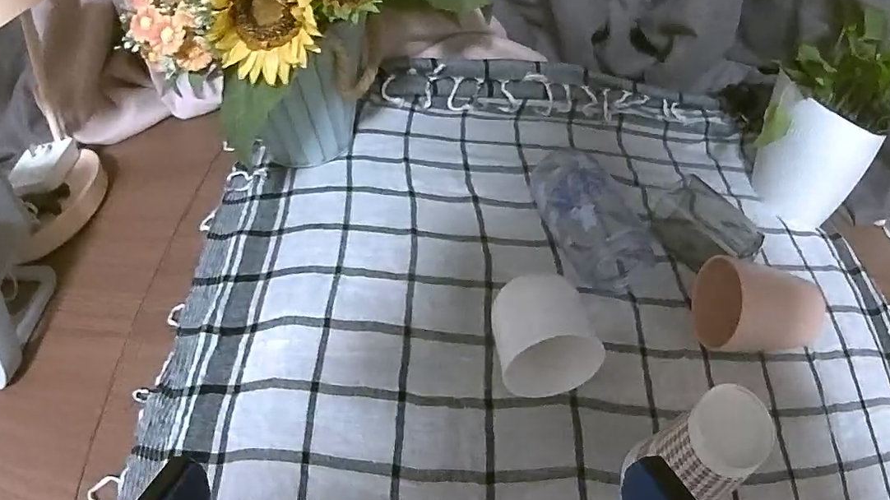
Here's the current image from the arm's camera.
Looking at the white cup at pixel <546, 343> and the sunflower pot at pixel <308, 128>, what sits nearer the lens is the white cup.
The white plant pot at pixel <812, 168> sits 39.1cm from the camera.
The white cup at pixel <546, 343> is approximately 6.2cm in width.
